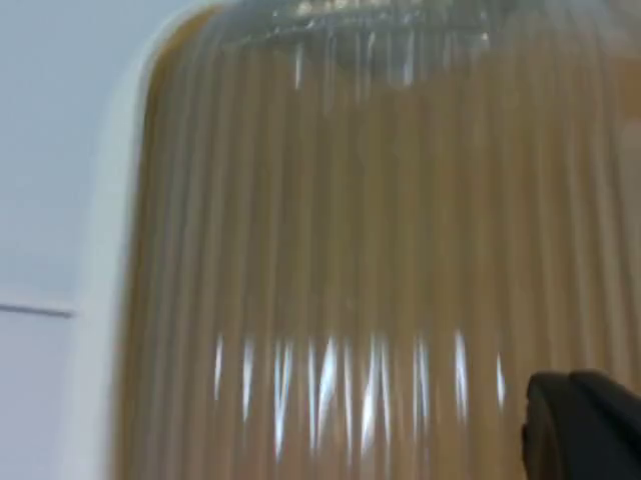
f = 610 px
Operator: Does the gap between the lens and point <92, 69> exceed 240 millimetres? Write 1 for yes and 0 for no.
Robot: 1
Operator: distance camera point <90, 188>
Robot: 400 millimetres
Operator: How far off is point <4, 352> from whoever took this picture?
Robot: 384 millimetres
Operator: Depth estimate for point <68, 64>, please.
Robot: 381 millimetres
Operator: Could you check if point <17, 165> is closer to the camera than 300 millimetres? Write 1 for yes and 0 for no.
Robot: 0
Operator: What's the distance to point <20, 374> from the camera position?
Robot: 390 millimetres
Operator: what depth is point <50, 372> at
Robot: 402 millimetres
Operator: Judging from the image, how far is point <20, 374> from point <17, 165>?
Robot: 131 millimetres
